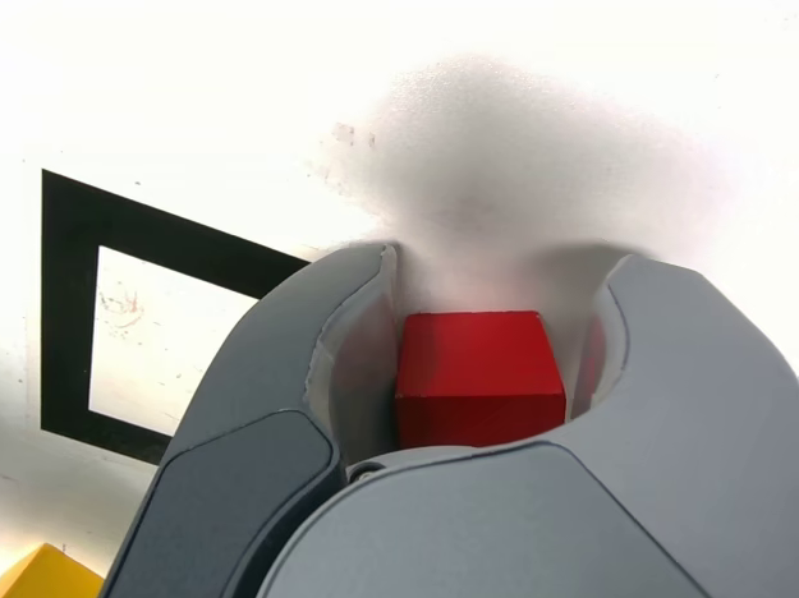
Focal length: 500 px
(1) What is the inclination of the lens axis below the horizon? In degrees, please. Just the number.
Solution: 62
